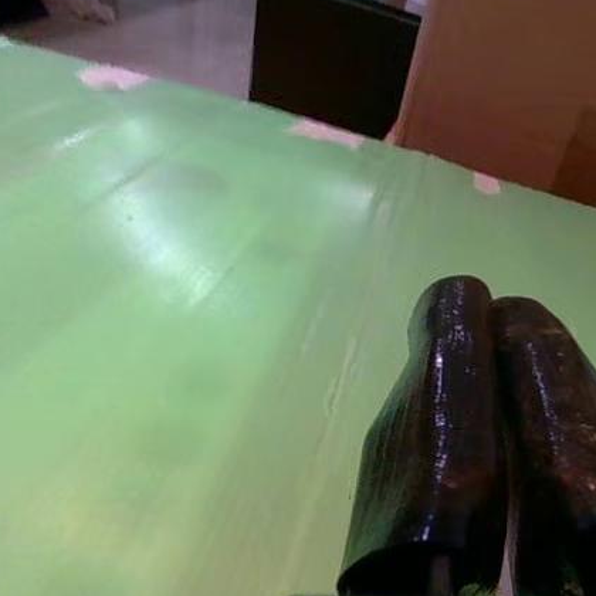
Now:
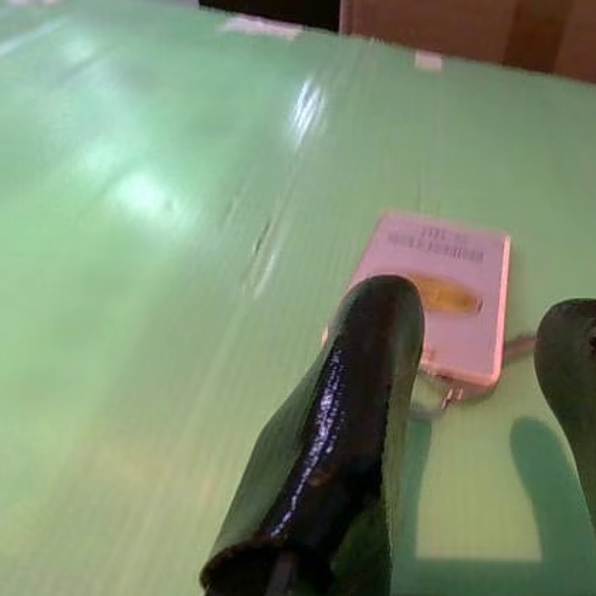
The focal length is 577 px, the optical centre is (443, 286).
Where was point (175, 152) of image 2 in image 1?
[244, 275]
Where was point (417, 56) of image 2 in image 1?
[476, 178]
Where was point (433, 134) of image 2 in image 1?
[498, 269]
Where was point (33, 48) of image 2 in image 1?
[105, 140]
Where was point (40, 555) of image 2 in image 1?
out of view
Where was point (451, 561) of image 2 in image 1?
out of view
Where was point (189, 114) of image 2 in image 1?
[257, 228]
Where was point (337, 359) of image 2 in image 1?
on the gripper
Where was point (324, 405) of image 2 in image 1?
on the gripper
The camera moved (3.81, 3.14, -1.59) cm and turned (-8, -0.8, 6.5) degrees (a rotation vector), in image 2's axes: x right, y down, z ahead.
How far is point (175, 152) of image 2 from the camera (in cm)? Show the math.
In image 1: (244, 275)
Lens distortion: small
Without the rotation = (244, 275) rotated by (8, 0.8, -6.5) degrees = (247, 217)
Shift in x = 247 - 175 = 72 px
Pixels from centre = 247 - 443 = -196 px
Depth = (focal length · move right - pixels from centre · move ahead) / shift = (577 · 3.81 - (-196) · (-1.59)) / 72 = (2198.37 - 311.64) / 72 = 1886.73 / 72 = 26.2 cm
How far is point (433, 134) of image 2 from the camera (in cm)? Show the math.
In image 1: (498, 269)
Lens distortion: small
Without the rotation = (498, 269) rotated by (8, 0.8, -6.5) degrees = (500, 181)
Shift in x = 500 - 433 = 67 px
Pixels from centre = 500 - 443 = 57 px
Depth = (focal length · move right - pixels from centre · move ahead) / shift = (577 · 3.81 - 57 · (-1.59)) / 67 = (2198.37 - (-90.63)) / 67 = 2289 / 67 = 34.2 cm
